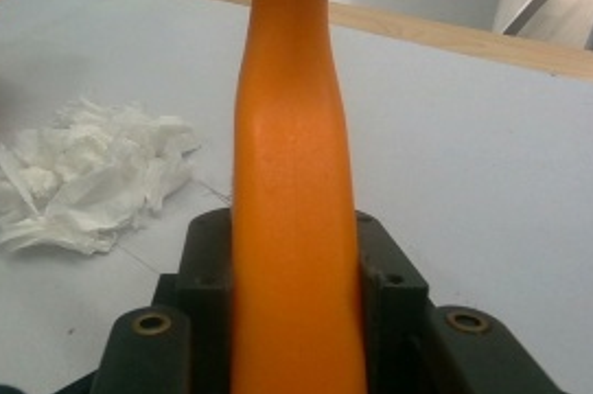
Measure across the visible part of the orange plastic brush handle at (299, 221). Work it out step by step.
Actual size ~ 2.1 cm
Edges: (235, 221), (353, 221)
Size in the image = 353 - 235 = 118 px
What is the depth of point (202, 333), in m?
0.08
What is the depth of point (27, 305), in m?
0.23
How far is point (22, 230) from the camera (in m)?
0.24
